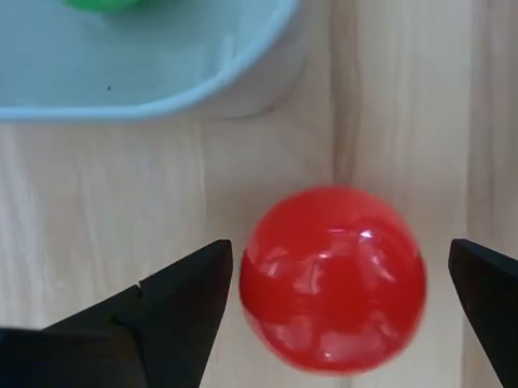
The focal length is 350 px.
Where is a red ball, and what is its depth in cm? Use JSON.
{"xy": [334, 278], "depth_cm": 8.9}
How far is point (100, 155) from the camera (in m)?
0.13
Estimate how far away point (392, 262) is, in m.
0.09
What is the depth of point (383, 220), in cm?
9.7
